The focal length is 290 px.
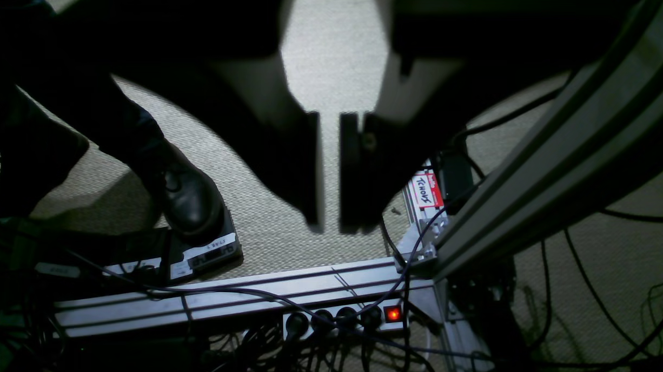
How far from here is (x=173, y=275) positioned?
54.6 cm

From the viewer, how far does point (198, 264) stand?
554 millimetres

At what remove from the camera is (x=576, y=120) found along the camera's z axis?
18.7cm

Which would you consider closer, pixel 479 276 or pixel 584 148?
pixel 584 148

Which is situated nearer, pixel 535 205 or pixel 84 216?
pixel 535 205

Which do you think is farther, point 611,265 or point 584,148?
point 611,265

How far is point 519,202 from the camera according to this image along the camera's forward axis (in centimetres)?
25.9

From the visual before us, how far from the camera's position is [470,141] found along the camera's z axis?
72.6 centimetres

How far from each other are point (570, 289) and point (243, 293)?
0.618 meters

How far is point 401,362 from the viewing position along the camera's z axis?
495 millimetres

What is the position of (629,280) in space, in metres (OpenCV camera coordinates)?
(0.598, 0.190, 0.575)

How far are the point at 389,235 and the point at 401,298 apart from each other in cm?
13.7

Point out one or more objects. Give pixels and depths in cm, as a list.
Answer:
- power strip (394,315): 50.4 cm

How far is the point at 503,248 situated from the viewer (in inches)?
13.15

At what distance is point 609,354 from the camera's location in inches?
20.26

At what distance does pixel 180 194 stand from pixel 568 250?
0.795 meters

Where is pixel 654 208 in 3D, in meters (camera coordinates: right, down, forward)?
(0.726, 0.051, 0.637)

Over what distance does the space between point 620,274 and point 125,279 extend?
938 mm
